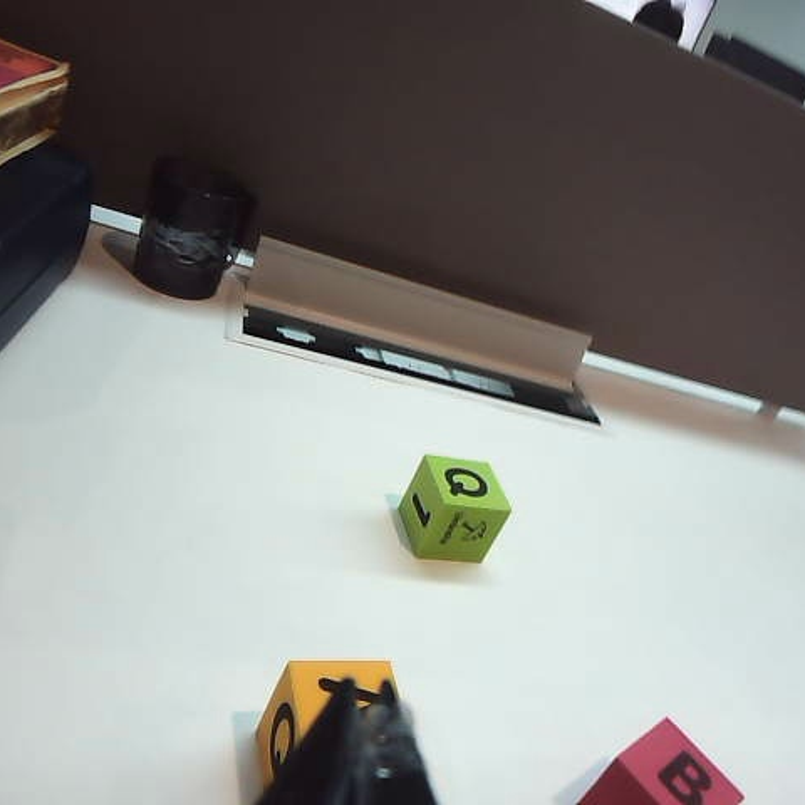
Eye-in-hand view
To stack the magenta block seen at [663, 775] on top of the yellow block seen at [279, 737], which way across the picture must the magenta block seen at [663, 775] be moved, left or right?
left
Going to the yellow block seen at [279, 737] after the magenta block seen at [663, 775], would the gripper head right or left?
left
